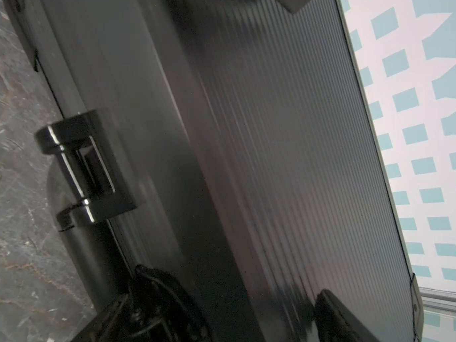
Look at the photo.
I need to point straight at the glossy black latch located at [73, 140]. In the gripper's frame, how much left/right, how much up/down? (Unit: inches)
You'd move 2.0 inches to the left and 2.6 inches up.
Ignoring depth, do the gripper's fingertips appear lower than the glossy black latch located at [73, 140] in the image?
Yes.
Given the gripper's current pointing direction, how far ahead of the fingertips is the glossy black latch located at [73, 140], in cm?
1.1 centimeters from the fingertips.
